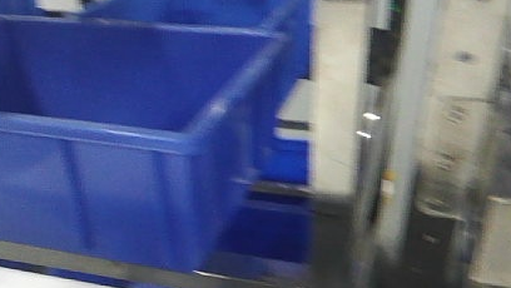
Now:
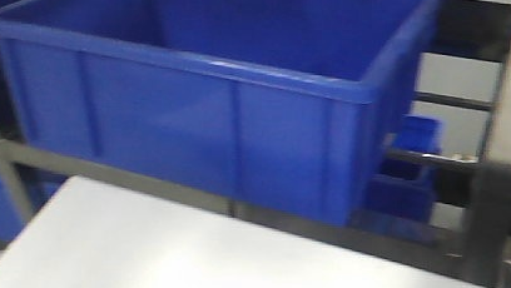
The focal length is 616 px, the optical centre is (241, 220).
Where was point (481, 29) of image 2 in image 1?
hidden
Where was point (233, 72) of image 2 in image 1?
[59, 132]
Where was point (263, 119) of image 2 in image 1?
[100, 176]
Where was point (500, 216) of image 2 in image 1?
[339, 251]
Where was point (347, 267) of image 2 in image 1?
out of view
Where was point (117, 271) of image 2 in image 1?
out of view
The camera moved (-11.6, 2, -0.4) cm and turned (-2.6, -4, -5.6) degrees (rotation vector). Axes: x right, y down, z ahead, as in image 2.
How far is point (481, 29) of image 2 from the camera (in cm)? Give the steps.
Same point in image 1: hidden, so can't triangulate
Estimated depth ≈ 126.7 cm
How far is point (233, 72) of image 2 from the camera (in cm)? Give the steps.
Same point in image 1: (59, 132)
Lens distortion: small
Corrected for the turn = (59, 132) rotated by (2.6, 4, 5.6) degrees = (114, 90)
Disparity in x = 114 - 233 = -119 px
Pixels from centre = 114 - 241 = -127 px
Depth = (focal length × move right - pixels from centre × move ahead) / disparity = (616 × (-11.6) - (-127) × (-0.4)) / (-119) = (-7145.6 - 50.8) / (-119) = -7196.4 / (-119) = 60.5 cm
